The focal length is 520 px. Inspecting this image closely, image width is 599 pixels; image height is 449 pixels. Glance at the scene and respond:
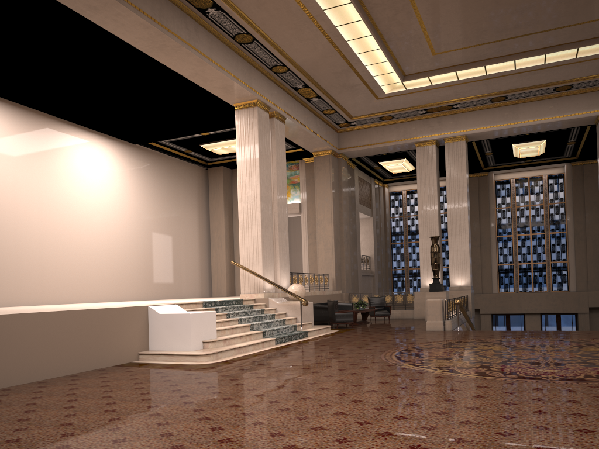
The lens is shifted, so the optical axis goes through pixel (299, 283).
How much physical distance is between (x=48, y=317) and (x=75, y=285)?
8305 mm

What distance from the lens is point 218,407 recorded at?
17.2 ft

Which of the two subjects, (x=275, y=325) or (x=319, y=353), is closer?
(x=319, y=353)

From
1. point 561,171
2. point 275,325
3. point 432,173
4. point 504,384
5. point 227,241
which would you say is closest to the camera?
point 504,384

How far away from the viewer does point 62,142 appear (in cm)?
1494

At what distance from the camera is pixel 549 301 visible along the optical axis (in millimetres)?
22663

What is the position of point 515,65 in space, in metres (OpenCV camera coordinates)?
(6.11, -6.17, 14.60)

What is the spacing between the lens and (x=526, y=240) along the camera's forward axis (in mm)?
23930

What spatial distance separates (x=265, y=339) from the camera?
1066 centimetres

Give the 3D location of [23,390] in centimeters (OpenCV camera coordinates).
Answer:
(-352, 136, 657)

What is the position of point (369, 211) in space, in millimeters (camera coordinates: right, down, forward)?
(3278, -3337, 23970)

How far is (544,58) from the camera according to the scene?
14.2m

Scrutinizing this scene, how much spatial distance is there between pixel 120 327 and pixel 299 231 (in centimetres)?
2041

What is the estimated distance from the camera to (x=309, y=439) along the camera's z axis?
13.2ft

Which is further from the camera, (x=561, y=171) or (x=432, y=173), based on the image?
(x=561, y=171)

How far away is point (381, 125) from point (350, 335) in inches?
379

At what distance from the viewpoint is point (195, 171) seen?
68.8ft

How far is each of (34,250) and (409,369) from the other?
11.2m

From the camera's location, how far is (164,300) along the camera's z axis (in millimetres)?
15433

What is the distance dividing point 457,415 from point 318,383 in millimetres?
2156

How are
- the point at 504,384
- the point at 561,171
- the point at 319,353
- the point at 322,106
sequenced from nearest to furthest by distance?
1. the point at 504,384
2. the point at 319,353
3. the point at 322,106
4. the point at 561,171

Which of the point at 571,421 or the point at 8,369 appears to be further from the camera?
the point at 8,369

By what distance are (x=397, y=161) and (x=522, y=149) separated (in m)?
4.82
